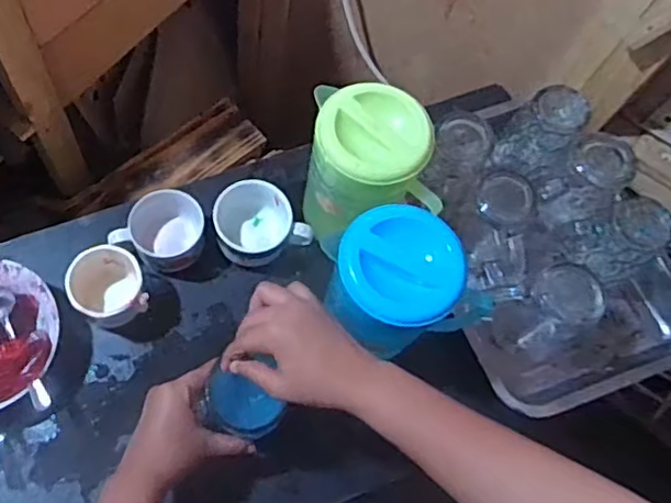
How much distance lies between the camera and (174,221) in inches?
29.83

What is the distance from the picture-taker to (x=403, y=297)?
0.57 m

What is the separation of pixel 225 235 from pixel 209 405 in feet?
0.63

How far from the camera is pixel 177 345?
72.9cm

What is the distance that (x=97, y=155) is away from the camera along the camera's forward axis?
1.06 m

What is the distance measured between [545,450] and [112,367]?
437mm

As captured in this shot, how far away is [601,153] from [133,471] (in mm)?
569

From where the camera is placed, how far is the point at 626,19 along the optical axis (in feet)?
2.70

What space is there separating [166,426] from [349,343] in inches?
7.29

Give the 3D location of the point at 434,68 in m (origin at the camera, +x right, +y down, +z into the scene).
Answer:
(0.151, -0.298, 1.072)

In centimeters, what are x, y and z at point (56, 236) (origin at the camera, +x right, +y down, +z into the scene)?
(-33.3, -1.8, 73.7)

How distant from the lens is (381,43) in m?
1.08

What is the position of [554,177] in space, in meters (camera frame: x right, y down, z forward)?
(0.240, -0.087, 0.784)

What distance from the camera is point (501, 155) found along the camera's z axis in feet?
2.72

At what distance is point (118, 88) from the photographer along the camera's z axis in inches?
40.90

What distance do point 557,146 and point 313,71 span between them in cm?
61.0

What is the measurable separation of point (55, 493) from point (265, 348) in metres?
0.31

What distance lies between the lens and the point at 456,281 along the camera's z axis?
58.4 cm
